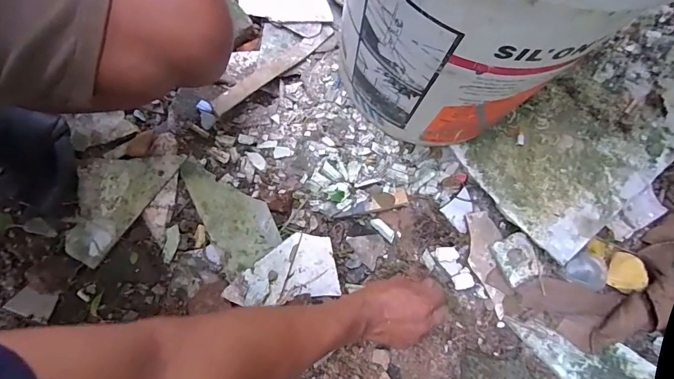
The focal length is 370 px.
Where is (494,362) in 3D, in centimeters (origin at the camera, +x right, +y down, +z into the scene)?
(19.2, 21.1, 45.8)

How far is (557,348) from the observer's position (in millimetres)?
489

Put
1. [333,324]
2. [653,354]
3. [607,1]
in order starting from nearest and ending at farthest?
[607,1]
[333,324]
[653,354]

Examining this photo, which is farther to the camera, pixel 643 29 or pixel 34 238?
pixel 643 29

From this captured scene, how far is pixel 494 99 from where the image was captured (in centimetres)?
38.6

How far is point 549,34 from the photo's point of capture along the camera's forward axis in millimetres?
279

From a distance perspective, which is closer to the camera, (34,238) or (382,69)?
(382,69)

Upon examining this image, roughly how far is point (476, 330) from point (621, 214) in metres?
0.272

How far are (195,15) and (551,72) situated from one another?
1.052ft

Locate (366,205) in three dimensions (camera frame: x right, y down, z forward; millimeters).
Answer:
(41, 22, 523)

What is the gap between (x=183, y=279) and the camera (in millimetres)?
500

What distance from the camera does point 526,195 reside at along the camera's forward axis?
0.521 metres

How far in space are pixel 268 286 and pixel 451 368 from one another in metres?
0.257

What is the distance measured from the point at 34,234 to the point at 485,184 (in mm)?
620

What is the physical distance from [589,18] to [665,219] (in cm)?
43.1

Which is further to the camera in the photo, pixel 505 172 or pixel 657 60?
pixel 657 60

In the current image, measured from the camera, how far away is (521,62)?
0.316 metres

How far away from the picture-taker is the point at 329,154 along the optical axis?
532 mm

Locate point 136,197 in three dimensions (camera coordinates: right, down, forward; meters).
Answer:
(-0.270, 0.011, 0.505)

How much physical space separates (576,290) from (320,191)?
1.200ft

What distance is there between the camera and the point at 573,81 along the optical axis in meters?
0.582

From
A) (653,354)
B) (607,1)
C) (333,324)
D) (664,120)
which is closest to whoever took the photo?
(607,1)

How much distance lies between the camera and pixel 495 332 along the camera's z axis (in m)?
0.496
